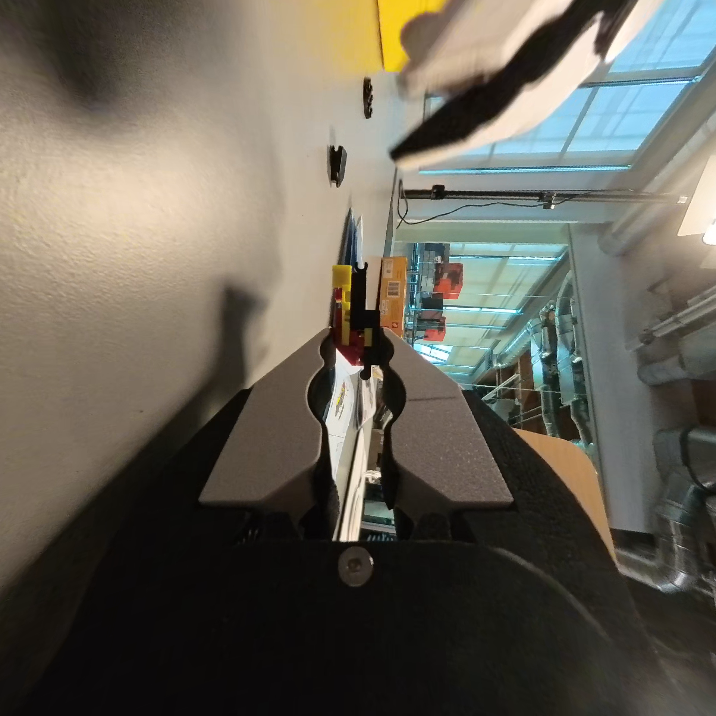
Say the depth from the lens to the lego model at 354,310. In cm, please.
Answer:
12.9 cm.
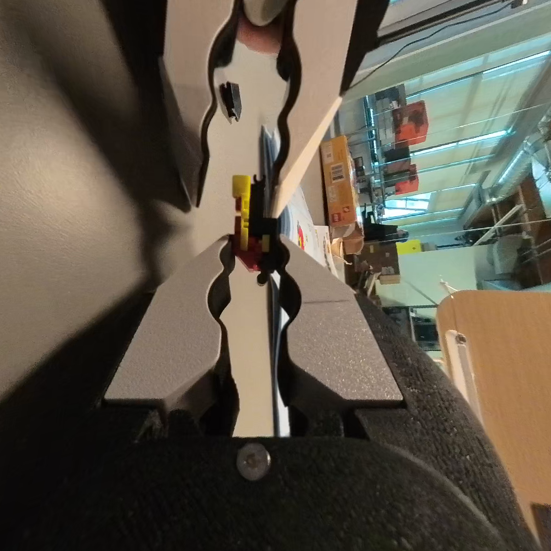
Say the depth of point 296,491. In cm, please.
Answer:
4.8 cm.
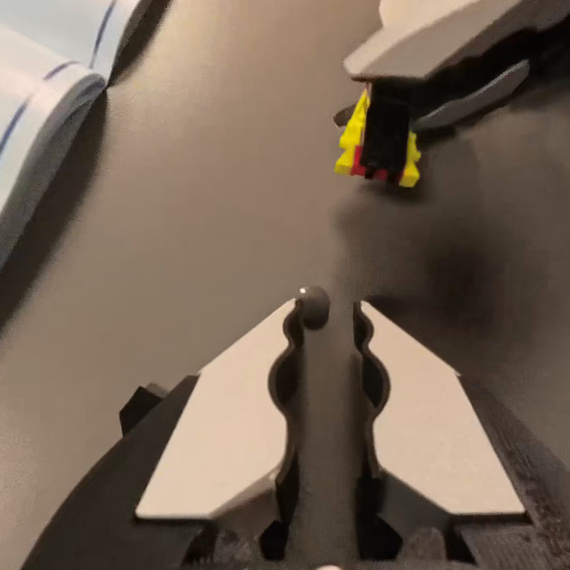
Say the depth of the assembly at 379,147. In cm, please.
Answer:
13.5 cm.
